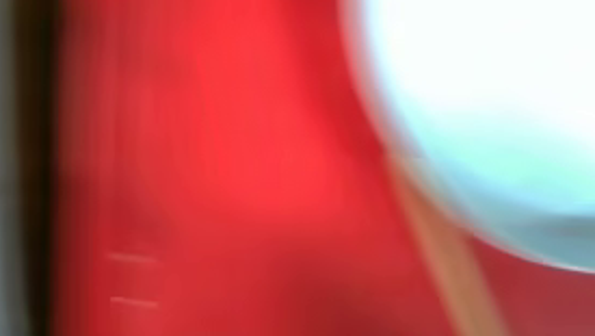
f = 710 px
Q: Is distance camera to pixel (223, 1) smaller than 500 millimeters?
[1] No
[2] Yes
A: 2
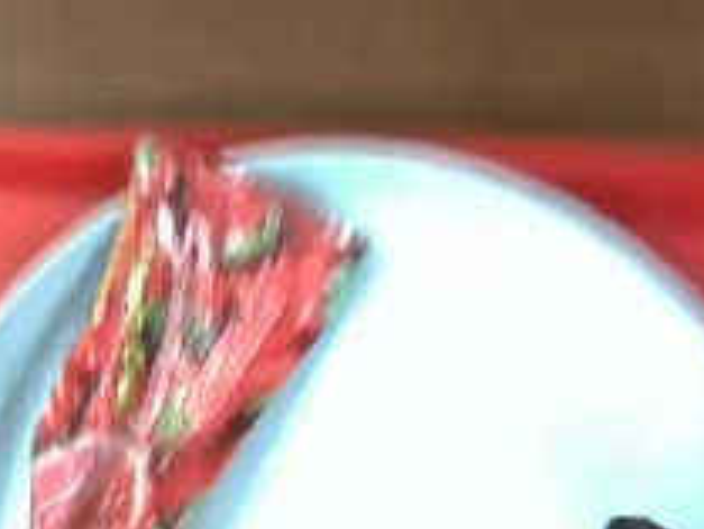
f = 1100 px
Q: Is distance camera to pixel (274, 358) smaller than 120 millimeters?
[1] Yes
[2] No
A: 2
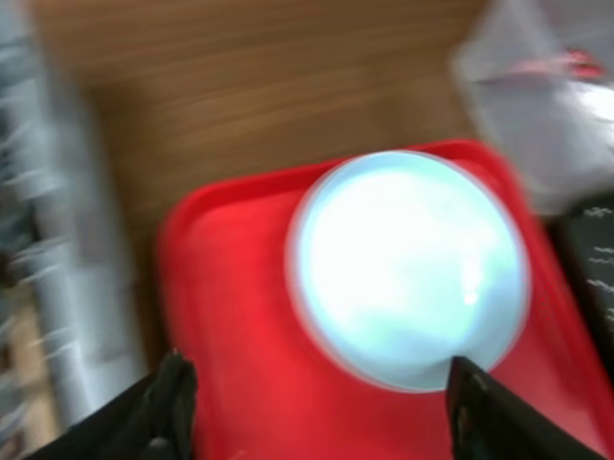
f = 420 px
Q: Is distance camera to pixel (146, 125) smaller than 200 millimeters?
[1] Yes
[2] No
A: 2
